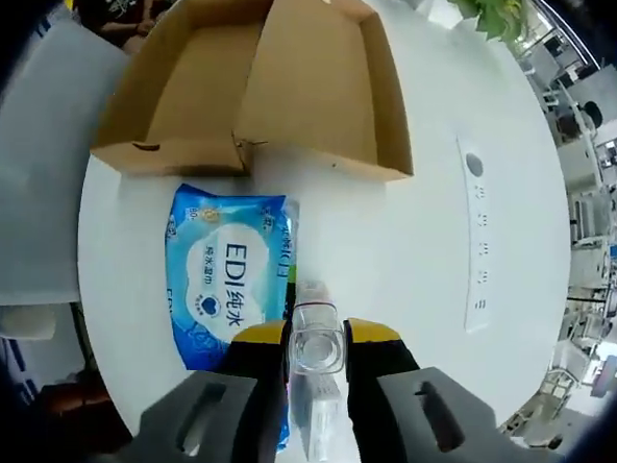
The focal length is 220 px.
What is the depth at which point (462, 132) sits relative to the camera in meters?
0.26

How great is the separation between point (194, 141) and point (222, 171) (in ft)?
0.21

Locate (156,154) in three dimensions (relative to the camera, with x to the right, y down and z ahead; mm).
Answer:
(-126, -62, 142)

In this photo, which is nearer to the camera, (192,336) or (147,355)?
(192,336)

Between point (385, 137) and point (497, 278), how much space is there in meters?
0.28

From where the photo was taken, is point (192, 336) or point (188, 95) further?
point (188, 95)

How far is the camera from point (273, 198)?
18.5cm

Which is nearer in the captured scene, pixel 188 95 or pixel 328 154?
pixel 328 154

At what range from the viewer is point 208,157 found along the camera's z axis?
16.0cm

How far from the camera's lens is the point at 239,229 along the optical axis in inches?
7.15

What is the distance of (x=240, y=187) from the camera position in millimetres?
218

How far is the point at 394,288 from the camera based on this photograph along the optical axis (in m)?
0.23

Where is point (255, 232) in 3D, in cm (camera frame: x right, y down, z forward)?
(-4.5, 0.1, 18.3)

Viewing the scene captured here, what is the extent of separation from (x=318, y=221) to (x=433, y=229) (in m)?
0.14

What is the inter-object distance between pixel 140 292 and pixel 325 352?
0.758 ft

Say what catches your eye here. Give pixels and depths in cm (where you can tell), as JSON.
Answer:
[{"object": "clear plastic bottle", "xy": [317, 345]}, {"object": "white round counter", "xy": [441, 250], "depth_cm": 23.7}, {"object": "open brown cardboard shoe box", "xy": [264, 76], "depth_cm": 14.3}]

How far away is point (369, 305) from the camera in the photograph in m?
0.22

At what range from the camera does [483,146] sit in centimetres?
26.2
